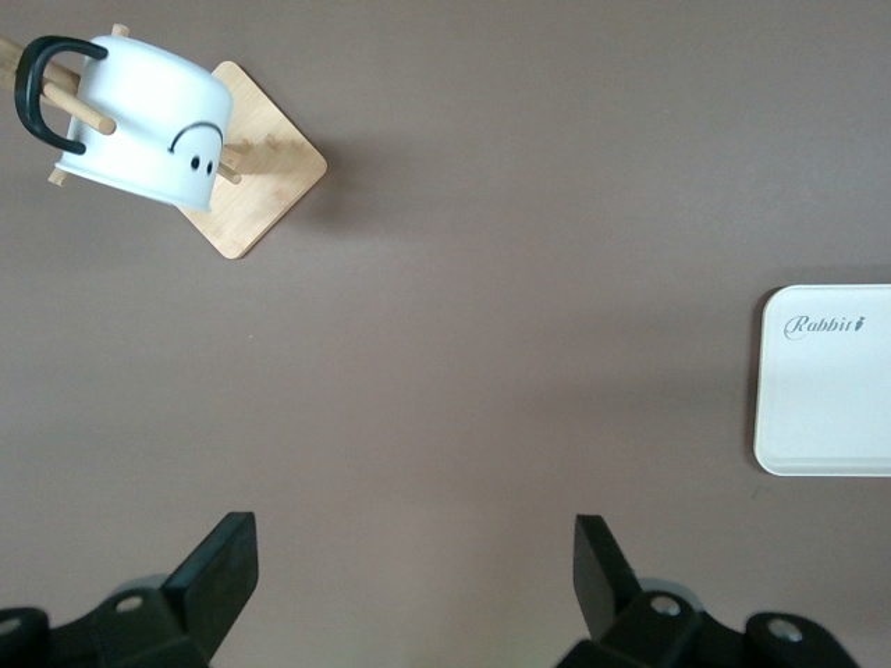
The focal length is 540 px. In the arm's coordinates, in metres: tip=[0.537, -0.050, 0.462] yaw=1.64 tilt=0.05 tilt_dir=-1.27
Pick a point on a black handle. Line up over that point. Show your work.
Black handle: pixel (42, 49)
Going straight down, the gripper lands at: (460, 353)
Offset right in the picture ≈ -0.214 m
Offset up in the picture ≈ 0.209 m
Picture right, in the arm's axes = (cos(yaw), sin(yaw)) = (cos(1.64), sin(1.64)) = (-0.069, 0.998)
Picture up, in the arm's axes = (-sin(yaw), cos(yaw)) = (-0.998, -0.069)
Move = offset right × picture right + offset up × picture up = -0.214 × (-0.069, 0.998) + 0.209 × (-0.998, -0.069) = (-0.194, -0.228) m
New position = tip + move = (0.537, -0.050) + (-0.194, -0.228) = (0.343, -0.278) m
Length of the move = √((-0.194)² + (-0.228)²) = 0.299 m
Lined up before the move (within 0.02 m)? 0.299 ≥ 0.02, so no
